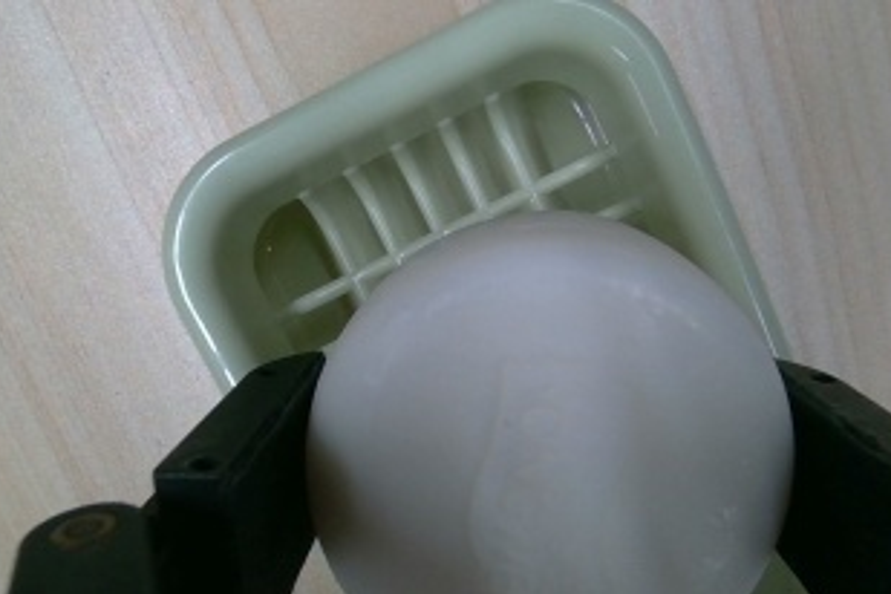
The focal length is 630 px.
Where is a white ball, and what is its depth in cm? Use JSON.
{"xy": [552, 439], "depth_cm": 7.1}
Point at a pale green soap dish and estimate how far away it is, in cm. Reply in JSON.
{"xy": [520, 116], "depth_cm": 10.6}
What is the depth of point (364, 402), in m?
0.073
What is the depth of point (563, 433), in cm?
7.0
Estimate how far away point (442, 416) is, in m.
0.071
